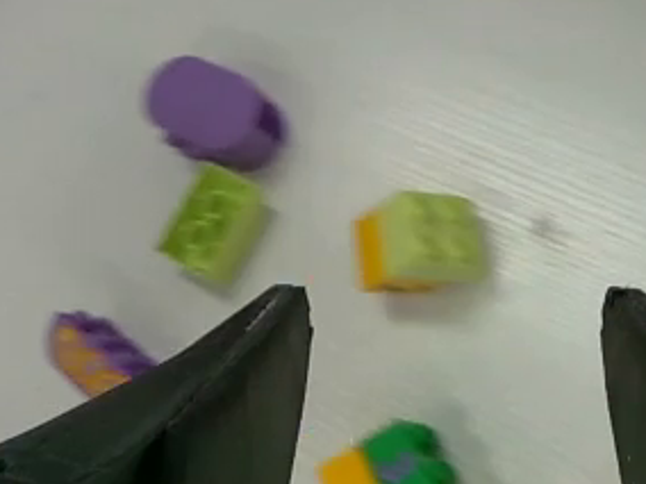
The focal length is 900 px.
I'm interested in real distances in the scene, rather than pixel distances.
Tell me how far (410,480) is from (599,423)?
7.7 centimetres

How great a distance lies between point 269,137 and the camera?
1.401ft

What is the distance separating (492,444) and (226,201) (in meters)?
0.158

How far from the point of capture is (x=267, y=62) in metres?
0.451

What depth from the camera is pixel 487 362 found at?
36.9 cm

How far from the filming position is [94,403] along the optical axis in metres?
0.103

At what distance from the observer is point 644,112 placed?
1.218ft

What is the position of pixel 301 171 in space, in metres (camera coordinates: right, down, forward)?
(-0.009, -0.033, 0.426)

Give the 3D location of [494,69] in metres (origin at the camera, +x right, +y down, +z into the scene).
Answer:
(0.079, -0.080, 0.403)

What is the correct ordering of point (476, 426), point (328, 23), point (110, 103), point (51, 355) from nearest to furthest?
1. point (476, 426)
2. point (51, 355)
3. point (328, 23)
4. point (110, 103)

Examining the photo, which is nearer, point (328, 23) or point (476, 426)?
point (476, 426)

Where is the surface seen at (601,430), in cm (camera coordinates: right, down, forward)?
(10.9, 7.4, 34.5)

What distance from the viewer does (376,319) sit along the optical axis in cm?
39.3

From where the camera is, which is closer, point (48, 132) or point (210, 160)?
point (210, 160)

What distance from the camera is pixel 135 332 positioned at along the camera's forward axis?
43.6 centimetres

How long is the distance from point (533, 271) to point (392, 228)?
0.066m

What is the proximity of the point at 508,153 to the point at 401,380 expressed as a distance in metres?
0.109

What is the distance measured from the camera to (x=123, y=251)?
1.478ft

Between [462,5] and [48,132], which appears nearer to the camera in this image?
[462,5]

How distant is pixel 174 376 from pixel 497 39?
1.090 ft

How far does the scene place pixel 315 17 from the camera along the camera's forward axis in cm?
44.8

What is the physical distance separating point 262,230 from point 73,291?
0.100 metres

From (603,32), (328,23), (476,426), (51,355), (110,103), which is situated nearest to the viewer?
(476,426)
